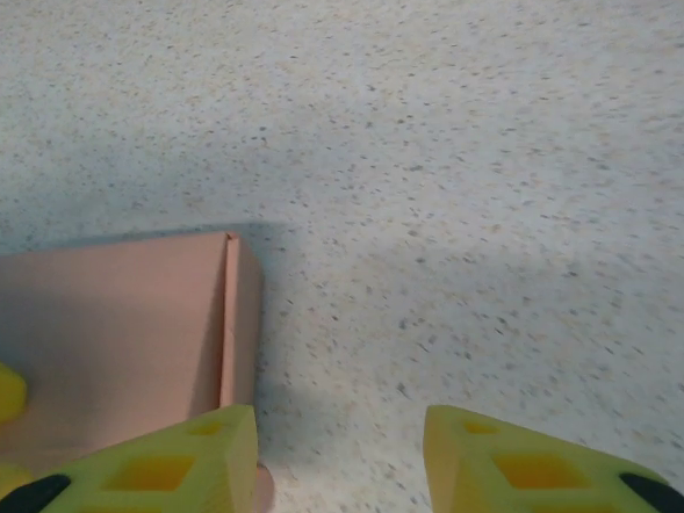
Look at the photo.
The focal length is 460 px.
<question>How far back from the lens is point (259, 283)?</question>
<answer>I'd estimate 24.4 cm.</answer>
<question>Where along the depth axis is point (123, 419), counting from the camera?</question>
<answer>Roughly 17.3 cm from the viewpoint.</answer>
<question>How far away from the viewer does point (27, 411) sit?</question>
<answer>Around 18.0 cm.</answer>
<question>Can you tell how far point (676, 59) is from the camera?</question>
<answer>About 27.7 cm from the camera.</answer>
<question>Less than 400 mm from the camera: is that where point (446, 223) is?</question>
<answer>Yes</answer>
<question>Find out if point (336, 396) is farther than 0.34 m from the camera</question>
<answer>No</answer>
